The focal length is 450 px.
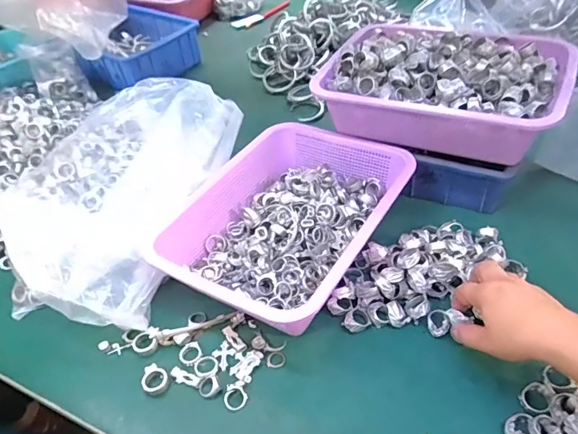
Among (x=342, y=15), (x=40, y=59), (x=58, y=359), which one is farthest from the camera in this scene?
(x=342, y=15)

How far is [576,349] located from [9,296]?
62.2cm

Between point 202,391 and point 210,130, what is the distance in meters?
0.34

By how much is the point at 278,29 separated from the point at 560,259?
69.2 cm

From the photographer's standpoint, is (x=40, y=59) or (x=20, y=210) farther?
(x=40, y=59)

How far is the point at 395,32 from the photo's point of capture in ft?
2.15

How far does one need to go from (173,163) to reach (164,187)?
3.9 centimetres

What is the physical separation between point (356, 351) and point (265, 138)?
1.047 ft

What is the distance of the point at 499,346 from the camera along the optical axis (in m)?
0.38

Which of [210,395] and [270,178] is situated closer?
[210,395]

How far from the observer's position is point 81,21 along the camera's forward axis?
2.749 feet

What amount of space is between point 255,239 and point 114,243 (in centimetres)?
16.5

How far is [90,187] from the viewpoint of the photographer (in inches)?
22.44

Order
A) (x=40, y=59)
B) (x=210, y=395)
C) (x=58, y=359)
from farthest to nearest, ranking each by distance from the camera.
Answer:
(x=40, y=59) → (x=58, y=359) → (x=210, y=395)

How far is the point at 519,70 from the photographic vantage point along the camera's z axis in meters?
0.54

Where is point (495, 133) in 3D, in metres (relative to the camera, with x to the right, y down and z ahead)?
(0.232, -0.093, 0.498)

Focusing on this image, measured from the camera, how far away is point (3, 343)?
0.52 m

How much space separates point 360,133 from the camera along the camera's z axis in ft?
1.96

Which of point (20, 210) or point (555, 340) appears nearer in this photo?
point (555, 340)

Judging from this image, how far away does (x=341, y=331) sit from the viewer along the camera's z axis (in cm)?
47.5

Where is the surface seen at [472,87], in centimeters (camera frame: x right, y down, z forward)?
(22.1, -15.4, 53.6)

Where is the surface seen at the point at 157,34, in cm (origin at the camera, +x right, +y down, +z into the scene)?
(-28.8, -39.8, 102.6)

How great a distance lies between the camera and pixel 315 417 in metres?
0.43
